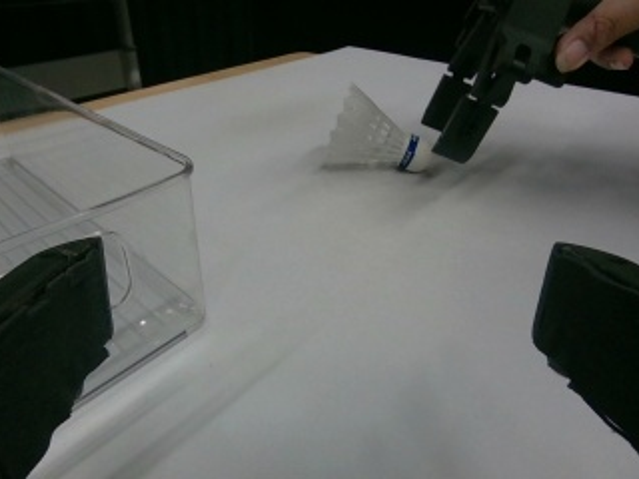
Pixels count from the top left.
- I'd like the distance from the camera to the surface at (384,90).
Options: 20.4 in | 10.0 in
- 20.4 in
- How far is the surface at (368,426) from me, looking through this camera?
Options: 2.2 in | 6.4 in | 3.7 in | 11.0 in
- 6.4 in
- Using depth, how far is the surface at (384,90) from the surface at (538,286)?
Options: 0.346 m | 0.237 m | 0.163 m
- 0.346 m
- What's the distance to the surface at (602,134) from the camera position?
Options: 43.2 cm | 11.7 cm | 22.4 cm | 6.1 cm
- 43.2 cm
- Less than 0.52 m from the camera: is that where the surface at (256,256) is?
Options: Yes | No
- Yes
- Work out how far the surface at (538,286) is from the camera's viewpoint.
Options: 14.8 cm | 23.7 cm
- 23.7 cm
